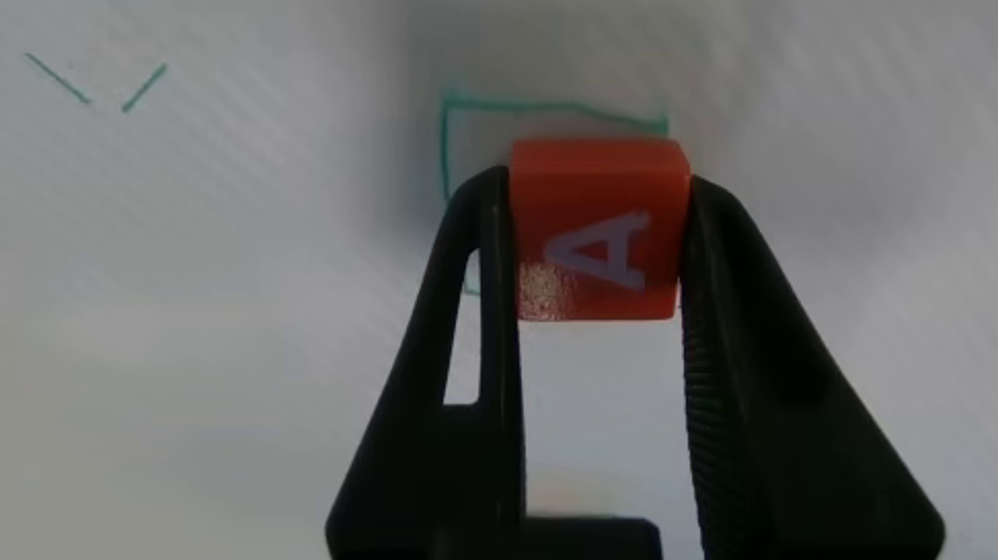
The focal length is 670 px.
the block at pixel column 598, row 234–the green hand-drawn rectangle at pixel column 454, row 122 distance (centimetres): 3.3
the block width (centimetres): 2.7
